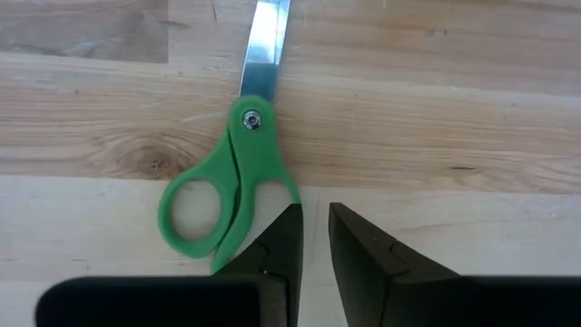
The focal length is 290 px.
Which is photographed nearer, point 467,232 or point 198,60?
point 198,60

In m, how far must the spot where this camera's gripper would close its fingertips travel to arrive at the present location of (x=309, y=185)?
0.020

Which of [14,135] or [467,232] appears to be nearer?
[14,135]

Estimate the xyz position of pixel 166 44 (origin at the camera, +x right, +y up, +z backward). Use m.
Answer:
(-0.046, 0.045, -0.107)

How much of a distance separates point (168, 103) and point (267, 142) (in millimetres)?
40

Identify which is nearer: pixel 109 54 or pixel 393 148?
pixel 109 54

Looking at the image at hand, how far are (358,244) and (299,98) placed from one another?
6.5 cm

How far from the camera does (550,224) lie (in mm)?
145

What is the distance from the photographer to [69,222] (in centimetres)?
11.7

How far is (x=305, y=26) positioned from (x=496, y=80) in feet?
0.279

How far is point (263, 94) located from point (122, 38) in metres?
0.054

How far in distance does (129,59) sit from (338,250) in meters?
0.100

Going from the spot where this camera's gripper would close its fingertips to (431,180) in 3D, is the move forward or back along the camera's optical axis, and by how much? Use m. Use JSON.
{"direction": "forward", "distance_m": 0.022}

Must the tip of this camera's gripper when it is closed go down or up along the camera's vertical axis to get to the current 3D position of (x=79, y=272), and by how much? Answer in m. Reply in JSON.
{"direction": "down", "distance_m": 0.026}

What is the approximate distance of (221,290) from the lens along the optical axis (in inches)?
1.36

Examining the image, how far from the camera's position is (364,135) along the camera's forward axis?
0.405 feet

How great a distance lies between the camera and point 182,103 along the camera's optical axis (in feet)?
0.368

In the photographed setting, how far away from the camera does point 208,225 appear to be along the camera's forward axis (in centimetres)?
12.4

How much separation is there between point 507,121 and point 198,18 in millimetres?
136

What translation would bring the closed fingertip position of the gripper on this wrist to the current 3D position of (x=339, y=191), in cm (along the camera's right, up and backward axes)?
(1.1, 0.8, -1.8)

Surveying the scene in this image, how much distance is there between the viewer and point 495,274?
0.147m

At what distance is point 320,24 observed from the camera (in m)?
0.112

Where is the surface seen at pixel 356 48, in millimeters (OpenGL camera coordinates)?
(25, 46, -115)

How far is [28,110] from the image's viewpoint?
10.7 centimetres

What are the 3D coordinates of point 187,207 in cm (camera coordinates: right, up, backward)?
(-4.3, -1.7, -12.2)
